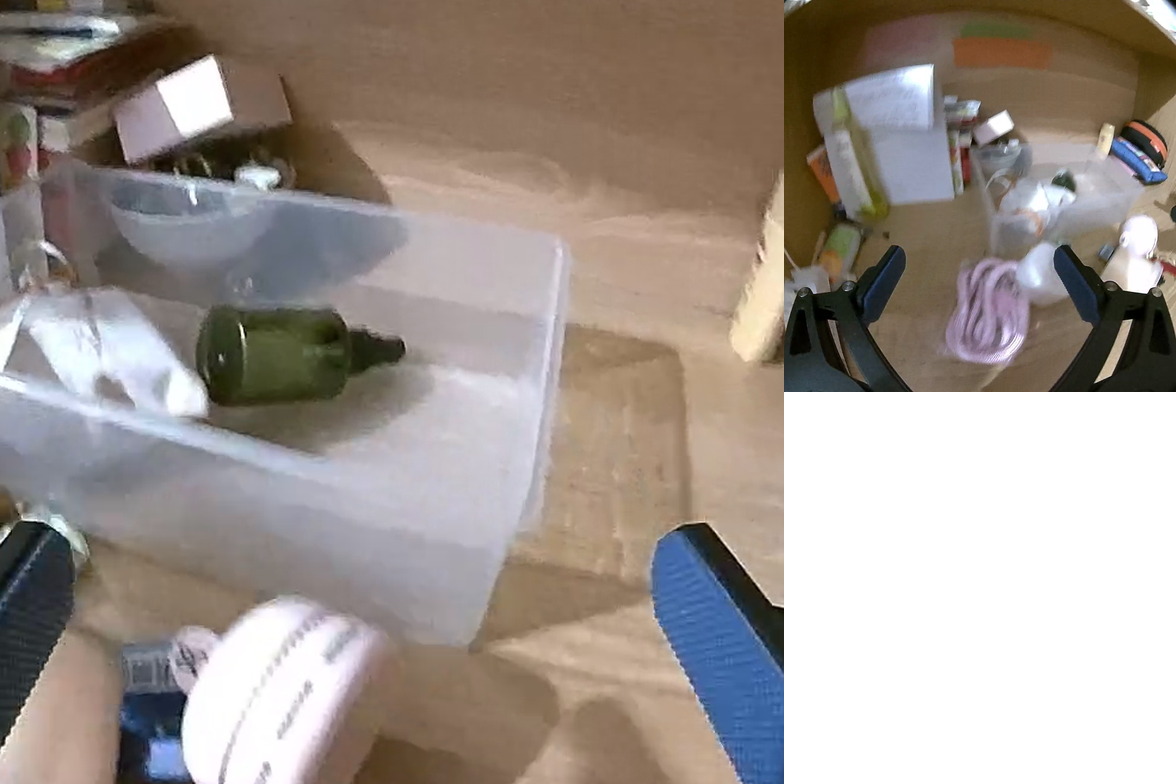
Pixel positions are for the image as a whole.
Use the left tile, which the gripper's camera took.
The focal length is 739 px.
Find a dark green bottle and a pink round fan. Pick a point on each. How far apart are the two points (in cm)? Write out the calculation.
Dark green bottle: at (295, 354), depth: about 28.9 cm
Pink round fan: at (282, 717), depth: about 14.7 cm
Difference in the image plane: about 7.7 cm
Depth difference = 28.9 - 14.7 = 14.2 cm
Distance = sqrt(difference in the image plane^2 + depth difference^2) = sqrt(7.7^2 + 14.2^2) = 16.2 cm
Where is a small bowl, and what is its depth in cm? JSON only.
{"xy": [187, 233], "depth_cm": 35.8}
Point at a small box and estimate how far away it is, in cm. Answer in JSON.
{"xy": [199, 102], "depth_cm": 35.5}
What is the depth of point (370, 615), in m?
0.228
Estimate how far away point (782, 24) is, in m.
0.305
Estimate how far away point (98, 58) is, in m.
0.345
